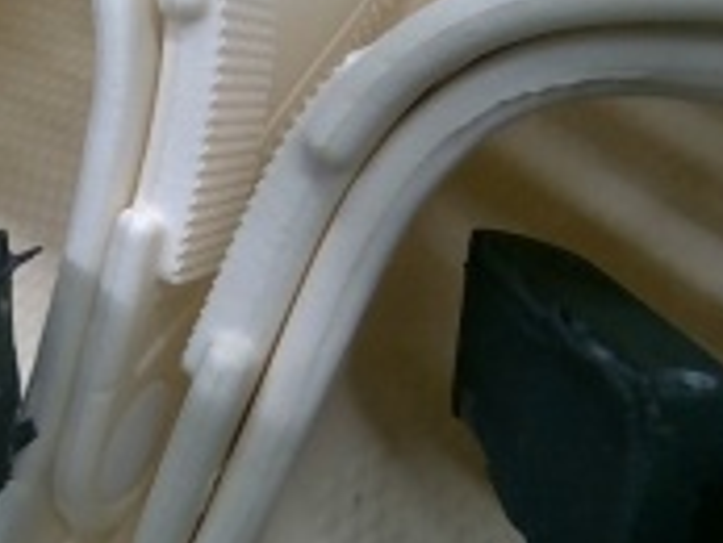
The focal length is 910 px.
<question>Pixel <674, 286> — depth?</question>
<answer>Approximately 17cm.</answer>
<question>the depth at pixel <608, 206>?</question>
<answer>Approximately 18cm.</answer>
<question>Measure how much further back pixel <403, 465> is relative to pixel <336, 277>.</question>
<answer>Approximately 6cm.</answer>
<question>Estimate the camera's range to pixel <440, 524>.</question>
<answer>Approximately 16cm.</answer>
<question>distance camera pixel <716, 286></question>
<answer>Approximately 17cm.</answer>
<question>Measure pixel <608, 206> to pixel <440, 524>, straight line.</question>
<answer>Approximately 6cm.</answer>
